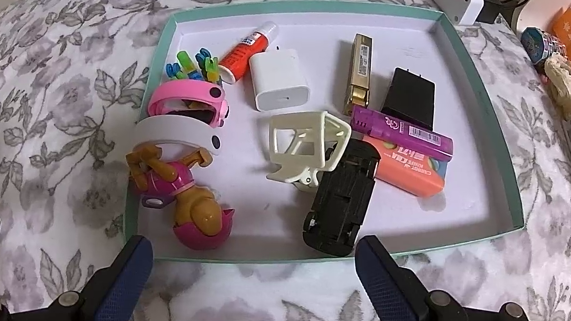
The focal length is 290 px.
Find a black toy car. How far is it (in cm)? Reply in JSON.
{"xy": [333, 223], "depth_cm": 16.5}
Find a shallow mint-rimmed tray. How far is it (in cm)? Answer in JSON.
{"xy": [478, 206], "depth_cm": 17.9}
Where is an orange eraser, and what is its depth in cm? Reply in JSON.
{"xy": [417, 174], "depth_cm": 17.5}
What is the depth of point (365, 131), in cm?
18.3
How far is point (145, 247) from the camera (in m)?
0.107
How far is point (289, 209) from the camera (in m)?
0.198
